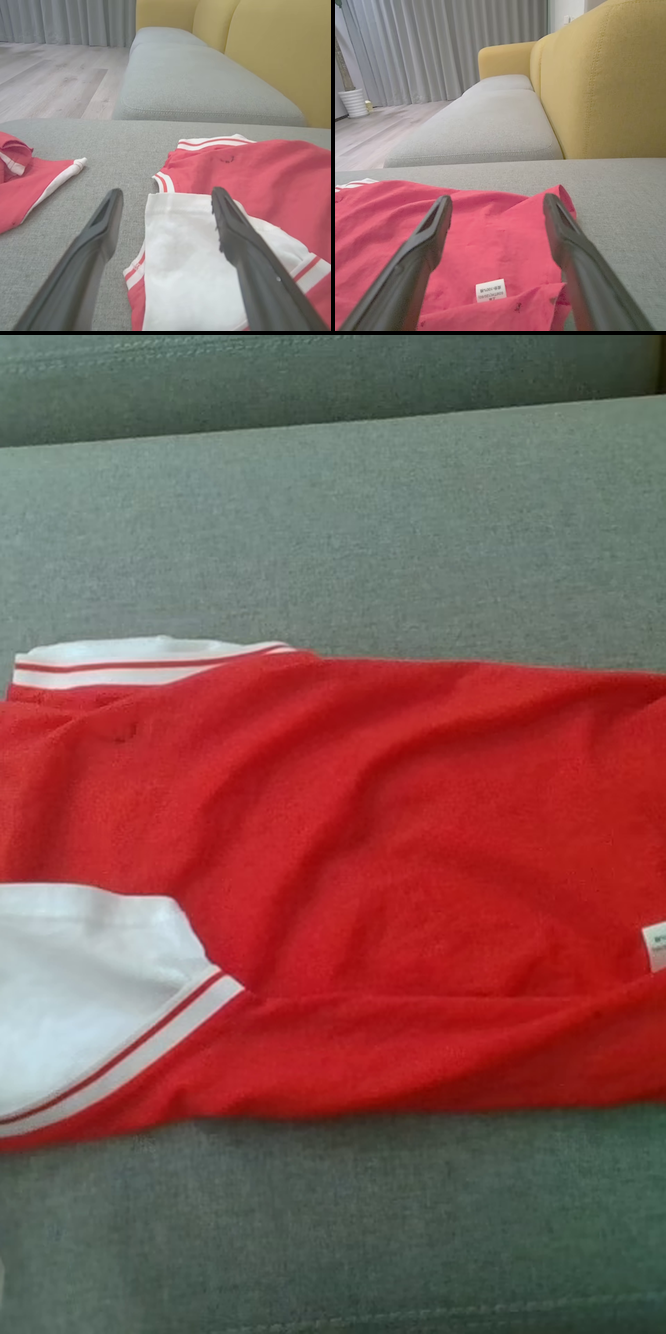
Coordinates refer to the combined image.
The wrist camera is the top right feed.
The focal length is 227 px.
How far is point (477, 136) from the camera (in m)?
0.703
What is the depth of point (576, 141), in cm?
60.3
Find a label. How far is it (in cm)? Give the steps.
Position in the image: (490, 290)
Opposite edges: (475, 293), (505, 287)
Size in pixels = √((505 − 475)² + (293 − 287)²) = 31 px
Physical size ≈ 2.7 cm
Distance from the camera = focal length × physical size / size in pixels = 227 × 2.7 / 31 = 19.8 cm
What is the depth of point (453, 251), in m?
0.247
